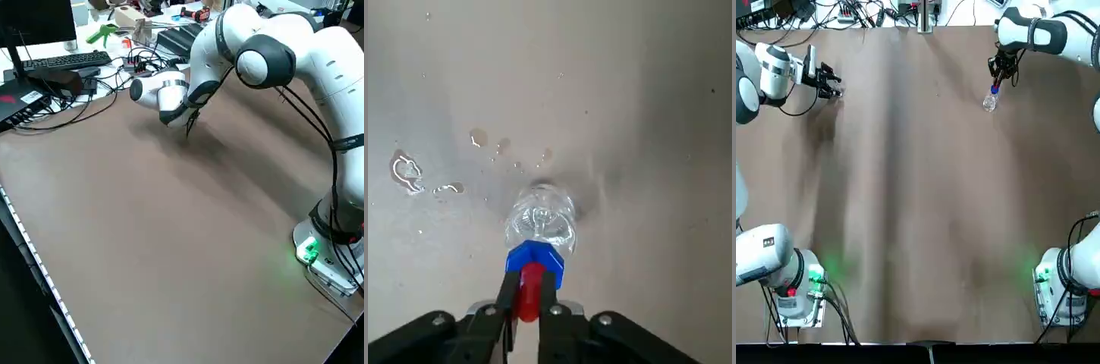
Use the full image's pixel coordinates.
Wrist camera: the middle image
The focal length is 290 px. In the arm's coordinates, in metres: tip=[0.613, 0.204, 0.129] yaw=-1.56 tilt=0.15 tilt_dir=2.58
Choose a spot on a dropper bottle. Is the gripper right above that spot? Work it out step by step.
Dropper bottle: pixel (541, 220)
Spot straight below the gripper: (531, 286)
Gap right in the picture ≈ -0.002 m
Gap up in the picture ≈ 0.012 m
Picture right, in the arm's axes = (cos(yaw), sin(yaw)) = (cos(-1.56), sin(-1.56)) = (0.011, -1.000)
Picture up, in the arm's axes = (-sin(yaw), cos(yaw)) = (1.000, 0.011)
Move = gap right × picture right + gap up × picture up = -0.002 × (0.011, -1.000) + 0.012 × (1.000, 0.011) = (0.012, 0.002) m
New position = tip + move = (0.613, 0.204) + (0.012, 0.002) = (0.625, 0.206) m
Distance to move = √(0.012² + 0.002²) = 0.012 m
Lined up (within 0.02 m)? 0.012 < 0.02, so yes
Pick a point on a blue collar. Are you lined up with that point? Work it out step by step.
Blue collar: pixel (533, 260)
Spot straight below the gripper: (531, 286)
Gap right in the picture ≈ -0.001 m
Gap up in the picture ≈ 0.006 m
Picture right, in the arm's axes = (cos(yaw), sin(yaw)) = (cos(-1.56), sin(-1.56)) = (0.011, -1.000)
Picture up, in the arm's axes = (-sin(yaw), cos(yaw)) = (1.000, 0.011)
Move = gap right × picture right + gap up × picture up = -0.001 × (0.011, -1.000) + 0.006 × (1.000, 0.011) = (0.006, 0.001) m
New position = tip + move = (0.613, 0.204) + (0.006, 0.001) = (0.619, 0.205) m
Distance to move = √(0.006² + 0.001²) = 0.006 m
Lined up (within 0.02 m)? 0.006 < 0.02, so yes
